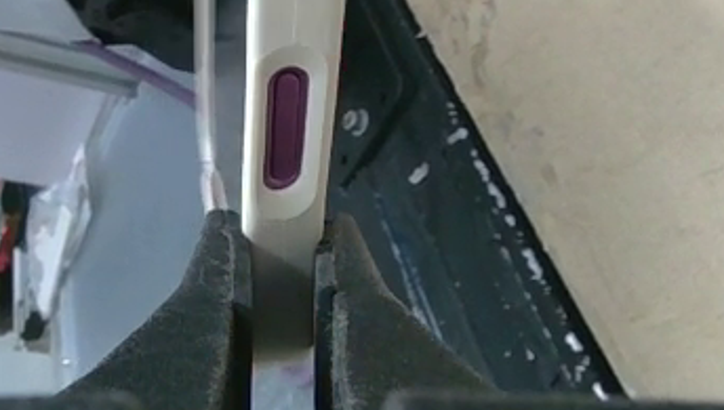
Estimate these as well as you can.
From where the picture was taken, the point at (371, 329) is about 9.6 cm away.
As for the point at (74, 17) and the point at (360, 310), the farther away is the point at (74, 17).
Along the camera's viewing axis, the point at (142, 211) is 74.4 cm out.
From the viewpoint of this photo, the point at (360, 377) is 8.2 cm away.
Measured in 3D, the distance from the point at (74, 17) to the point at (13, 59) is 40.3 cm.
